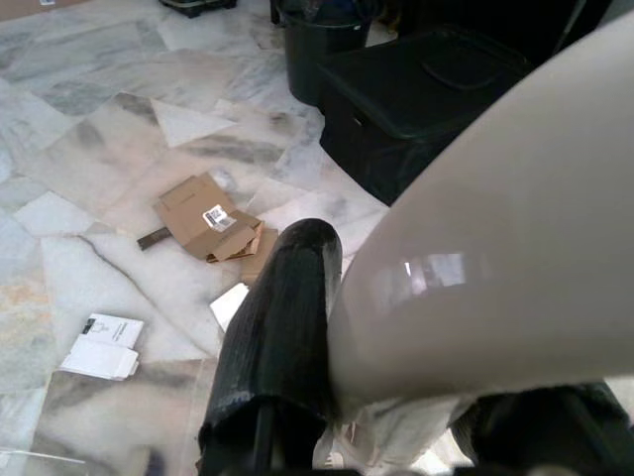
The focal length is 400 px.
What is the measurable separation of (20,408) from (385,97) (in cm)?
89.9

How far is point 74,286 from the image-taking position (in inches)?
33.15

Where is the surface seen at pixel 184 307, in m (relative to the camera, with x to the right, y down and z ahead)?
(-0.269, 0.148, 0.818)

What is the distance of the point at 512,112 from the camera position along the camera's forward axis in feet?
0.212

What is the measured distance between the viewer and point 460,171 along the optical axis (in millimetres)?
69

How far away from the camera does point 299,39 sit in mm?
1062

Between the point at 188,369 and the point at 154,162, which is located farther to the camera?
the point at 154,162

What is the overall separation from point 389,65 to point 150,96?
2.428 ft

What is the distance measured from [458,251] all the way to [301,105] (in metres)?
1.217

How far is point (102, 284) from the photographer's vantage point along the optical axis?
0.845 metres

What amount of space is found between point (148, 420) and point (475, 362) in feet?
2.487

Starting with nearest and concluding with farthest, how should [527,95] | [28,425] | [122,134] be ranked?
[527,95], [28,425], [122,134]

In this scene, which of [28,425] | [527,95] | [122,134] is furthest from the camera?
[122,134]

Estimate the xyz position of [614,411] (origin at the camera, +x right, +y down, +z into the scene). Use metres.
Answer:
(0.058, 0.034, 0.079)

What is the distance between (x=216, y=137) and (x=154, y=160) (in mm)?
178

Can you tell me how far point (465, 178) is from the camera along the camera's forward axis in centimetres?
6.7

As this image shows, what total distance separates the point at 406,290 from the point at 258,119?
117.0 centimetres

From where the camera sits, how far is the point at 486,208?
6.3cm

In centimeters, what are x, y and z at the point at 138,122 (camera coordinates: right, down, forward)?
(-51.4, -32.2, 115.3)

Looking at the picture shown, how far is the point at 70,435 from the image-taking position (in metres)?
0.674

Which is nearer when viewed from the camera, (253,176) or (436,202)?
(436,202)

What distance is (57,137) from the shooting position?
1108 mm
